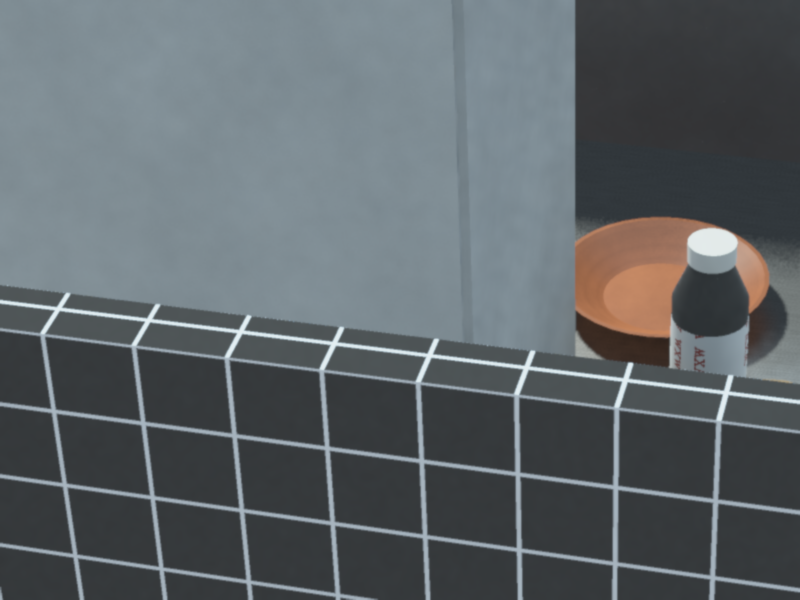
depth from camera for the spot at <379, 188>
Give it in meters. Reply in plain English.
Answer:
1.25 meters.
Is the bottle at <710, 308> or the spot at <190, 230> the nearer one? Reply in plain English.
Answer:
The spot at <190, 230>.
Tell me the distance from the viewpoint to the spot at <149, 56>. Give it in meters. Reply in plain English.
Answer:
It's roughly 1.25 meters from the lens.
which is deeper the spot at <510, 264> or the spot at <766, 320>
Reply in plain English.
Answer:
That's the spot at <766, 320>.
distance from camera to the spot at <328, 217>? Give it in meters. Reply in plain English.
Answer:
Maybe 1.27 meters.
